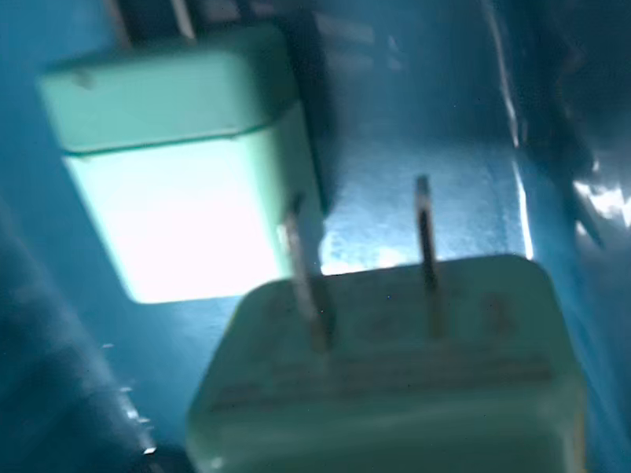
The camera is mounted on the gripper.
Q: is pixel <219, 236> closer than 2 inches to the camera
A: No
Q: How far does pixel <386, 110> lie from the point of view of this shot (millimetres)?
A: About 117 millimetres
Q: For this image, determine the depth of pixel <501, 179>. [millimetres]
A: About 119 millimetres
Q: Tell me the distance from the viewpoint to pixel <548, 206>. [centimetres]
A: About 11 centimetres
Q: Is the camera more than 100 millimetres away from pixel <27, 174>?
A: Yes
